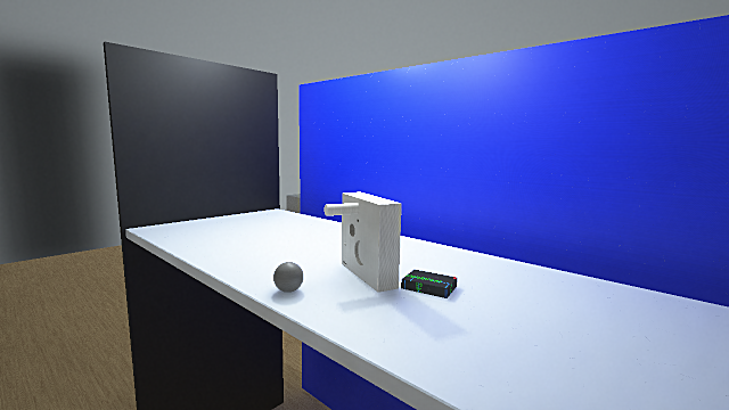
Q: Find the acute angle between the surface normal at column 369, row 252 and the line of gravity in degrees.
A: About 88°.
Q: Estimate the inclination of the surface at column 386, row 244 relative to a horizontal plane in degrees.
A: About 90°.
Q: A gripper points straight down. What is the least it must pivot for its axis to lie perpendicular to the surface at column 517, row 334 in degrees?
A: About 0°.
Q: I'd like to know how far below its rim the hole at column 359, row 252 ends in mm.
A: About 8mm.
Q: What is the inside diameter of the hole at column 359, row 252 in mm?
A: About 53mm.
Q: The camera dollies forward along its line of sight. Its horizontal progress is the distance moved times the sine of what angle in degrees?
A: About 81°.
